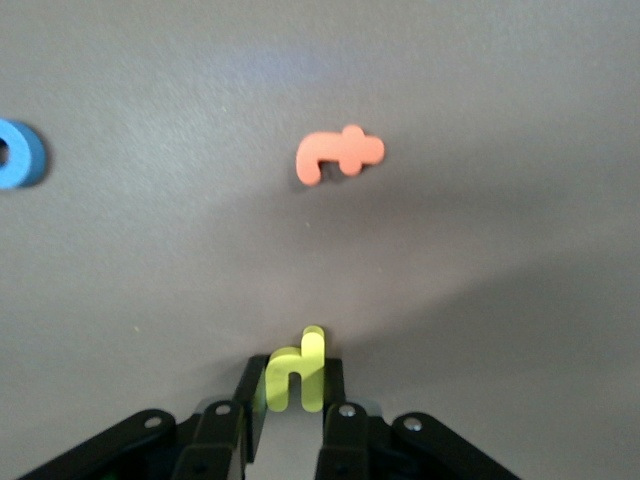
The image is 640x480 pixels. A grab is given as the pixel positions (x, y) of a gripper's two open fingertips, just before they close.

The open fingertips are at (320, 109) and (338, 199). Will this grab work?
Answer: Yes

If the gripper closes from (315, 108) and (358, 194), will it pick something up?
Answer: Yes

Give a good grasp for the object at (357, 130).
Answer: [[334, 99], [344, 210]]

